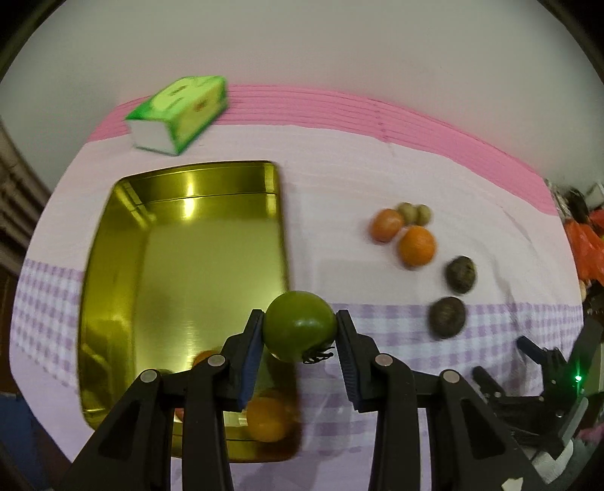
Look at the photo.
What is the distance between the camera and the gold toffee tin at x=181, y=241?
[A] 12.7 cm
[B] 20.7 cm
B

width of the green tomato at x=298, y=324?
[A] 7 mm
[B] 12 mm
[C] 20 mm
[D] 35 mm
D

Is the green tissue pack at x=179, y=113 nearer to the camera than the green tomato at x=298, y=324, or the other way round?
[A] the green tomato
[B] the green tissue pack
A

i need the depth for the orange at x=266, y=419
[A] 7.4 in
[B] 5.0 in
B

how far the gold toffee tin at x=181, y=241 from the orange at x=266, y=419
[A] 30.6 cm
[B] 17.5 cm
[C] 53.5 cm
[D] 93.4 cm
B

